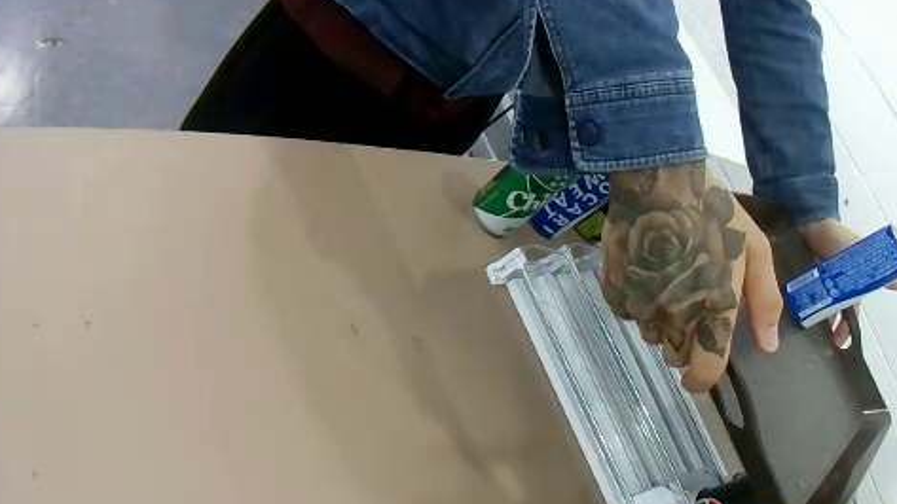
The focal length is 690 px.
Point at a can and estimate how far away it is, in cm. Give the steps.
Location: (512, 198)
Endpoints: (502, 168), (537, 210)
Apparent size = √((537 − 502)² + (210 − 168)²) = 55 px
Actual size ≈ 5.0 cm
Distance from the camera = focal length × actual size ÷ apparent size = 690 × 5.0 ÷ 55 = 62.7 cm
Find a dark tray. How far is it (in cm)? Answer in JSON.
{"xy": [803, 410], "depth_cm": 57.8}
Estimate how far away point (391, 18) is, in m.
0.571
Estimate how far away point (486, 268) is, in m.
0.614
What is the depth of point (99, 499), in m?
0.300
